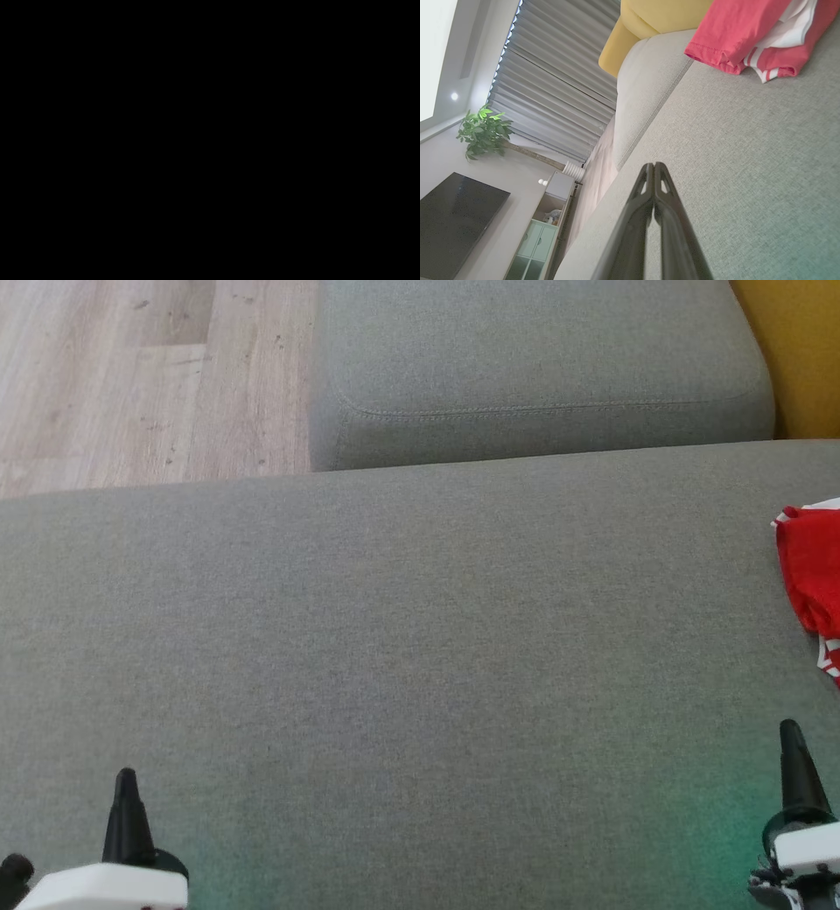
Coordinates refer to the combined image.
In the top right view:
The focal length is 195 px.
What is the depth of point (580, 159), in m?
4.18
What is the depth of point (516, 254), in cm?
186.0
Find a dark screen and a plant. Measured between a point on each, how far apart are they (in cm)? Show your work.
Dark screen: pixel (442, 221), depth ≈ 188.2 cm
Plant: pixel (483, 132), depth ≈ 277.4 cm
Offset in the image plane ≈ 105.3 cm
Depth offset = 277.4 − 188.2 = 89.2 cm
Straight-line distance = √(offset in the image plane² + depth offset²) = √(105.3² + 89.2²) = 138.0 cm
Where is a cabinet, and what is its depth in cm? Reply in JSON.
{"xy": [541, 233], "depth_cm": 216.7}
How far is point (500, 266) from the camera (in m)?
1.95
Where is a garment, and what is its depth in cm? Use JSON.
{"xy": [754, 31], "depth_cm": 16.5}
